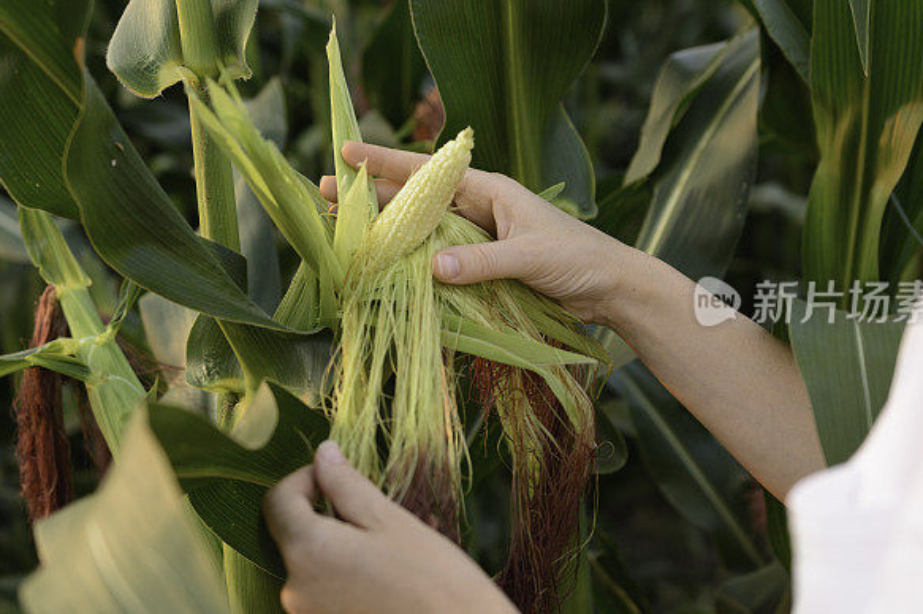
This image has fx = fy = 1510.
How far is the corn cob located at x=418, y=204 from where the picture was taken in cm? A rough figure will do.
92 centimeters
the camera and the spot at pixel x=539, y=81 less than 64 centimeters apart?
nope
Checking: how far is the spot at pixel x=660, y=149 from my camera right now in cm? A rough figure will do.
126 centimeters
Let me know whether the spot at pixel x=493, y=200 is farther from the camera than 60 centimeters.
yep
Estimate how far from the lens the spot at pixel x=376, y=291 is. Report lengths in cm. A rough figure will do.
93 centimeters
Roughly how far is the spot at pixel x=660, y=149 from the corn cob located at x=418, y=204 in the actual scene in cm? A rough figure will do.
41 centimeters
